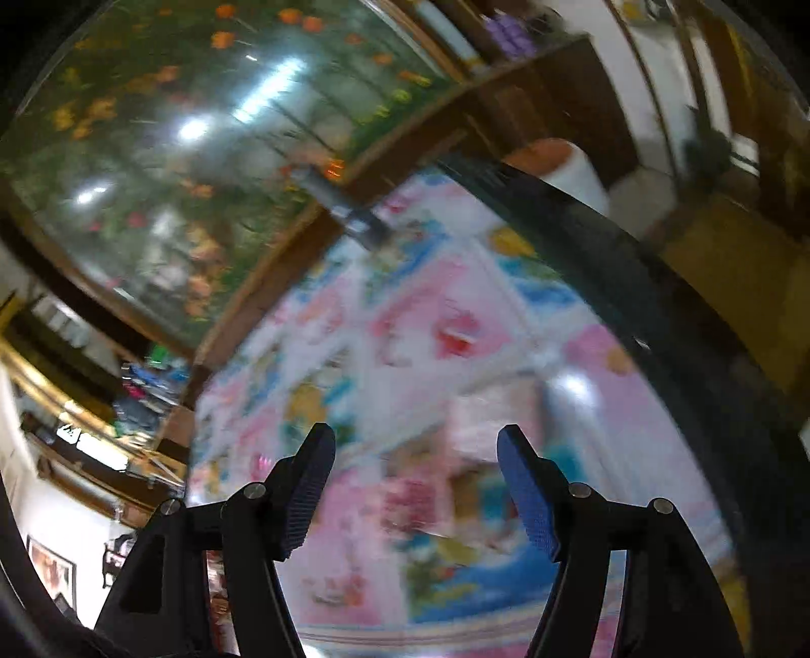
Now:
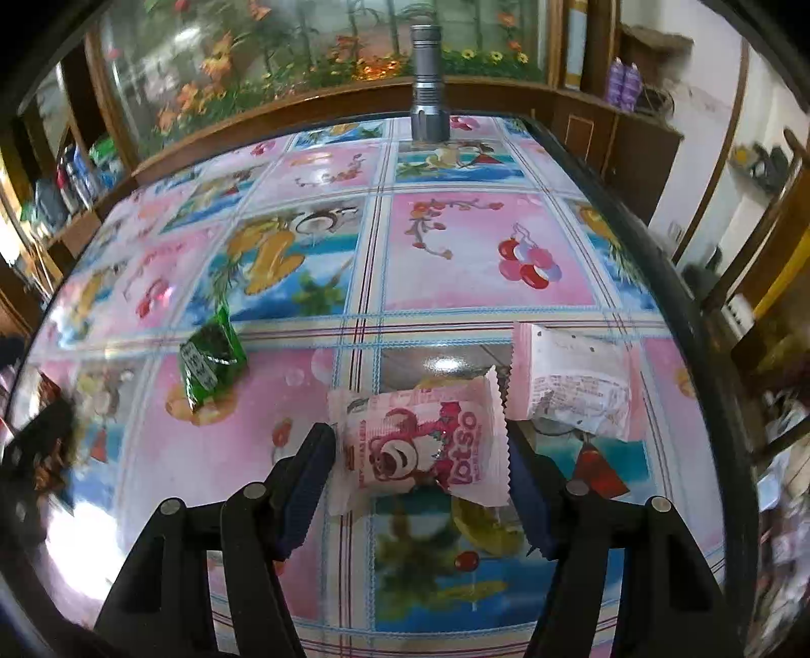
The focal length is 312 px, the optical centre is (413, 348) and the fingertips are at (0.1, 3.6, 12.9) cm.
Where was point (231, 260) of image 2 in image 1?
[291, 425]
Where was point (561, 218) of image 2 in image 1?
[478, 264]
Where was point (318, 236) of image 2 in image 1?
[333, 386]
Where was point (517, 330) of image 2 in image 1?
[447, 407]
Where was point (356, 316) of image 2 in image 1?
[364, 437]
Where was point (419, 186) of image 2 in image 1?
[380, 303]
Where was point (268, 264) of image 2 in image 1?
[312, 421]
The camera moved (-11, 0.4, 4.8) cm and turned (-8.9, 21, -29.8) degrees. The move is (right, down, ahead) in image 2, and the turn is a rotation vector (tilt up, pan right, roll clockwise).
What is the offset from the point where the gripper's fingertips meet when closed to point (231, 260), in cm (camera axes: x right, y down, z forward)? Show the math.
Same point in image 1: (291, 425)
Lens distortion: too large to triangulate
Depth by eye ~ 20.3 cm
Right of the camera ~ -14.0 cm
Down from the camera ~ -6.8 cm
From the fingertips = (right, down, depth) - fingertips = (-14.0, -6.8, 20.3) - (0.1, 3.6, 12.9) = (-14.1, -10.4, 7.4) cm
If I closed now, would that point be between the fingertips? no
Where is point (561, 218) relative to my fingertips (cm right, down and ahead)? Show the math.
Same point in image 1: (478, 264)
Lens distortion: too large to triangulate
Depth by eye ~ 20.7 cm
Right of the camera ~ 11.5 cm
Down from the camera ~ -10.1 cm
From the fingertips = (right, down, depth) - fingertips = (11.5, -10.1, 20.7) - (0.1, 3.6, 12.9) = (11.4, -13.7, 7.8) cm
If I closed now, would that point be between the fingertips? no
